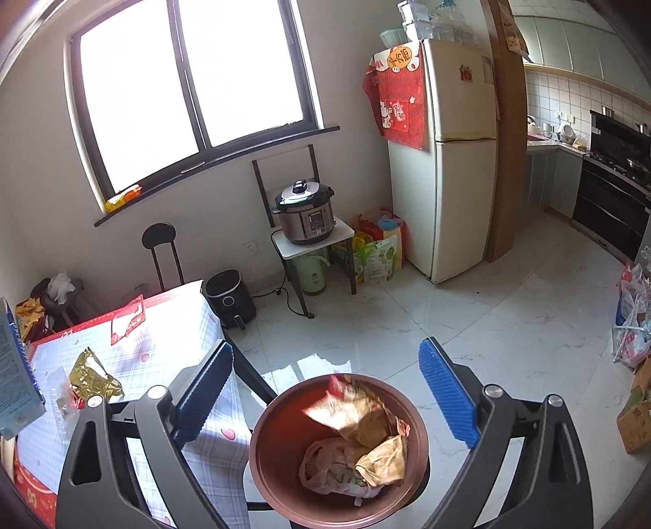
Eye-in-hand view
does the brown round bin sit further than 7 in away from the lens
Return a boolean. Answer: true
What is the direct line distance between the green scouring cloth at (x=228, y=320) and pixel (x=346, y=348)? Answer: can't see any green scouring cloth
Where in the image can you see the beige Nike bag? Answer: not in the image
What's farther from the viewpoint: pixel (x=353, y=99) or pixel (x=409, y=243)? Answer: pixel (x=409, y=243)
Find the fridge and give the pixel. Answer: (x=460, y=163)
